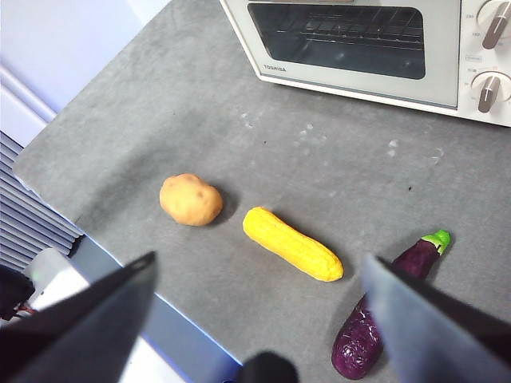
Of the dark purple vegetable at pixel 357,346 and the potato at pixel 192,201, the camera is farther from the potato.
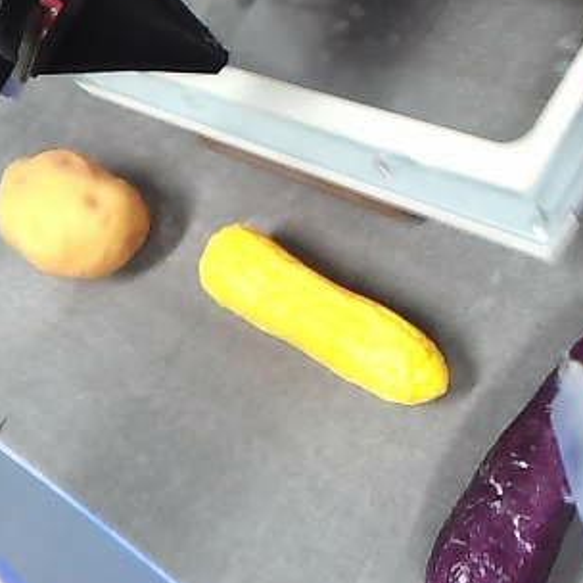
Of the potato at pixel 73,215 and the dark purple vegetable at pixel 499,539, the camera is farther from the potato.
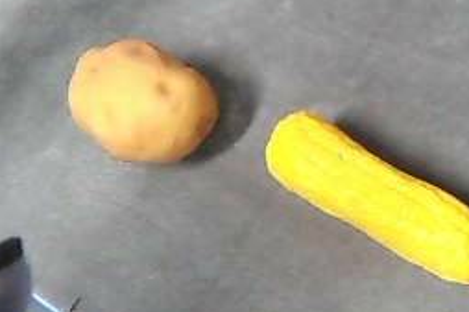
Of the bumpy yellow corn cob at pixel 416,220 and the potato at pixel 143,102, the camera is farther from the potato.
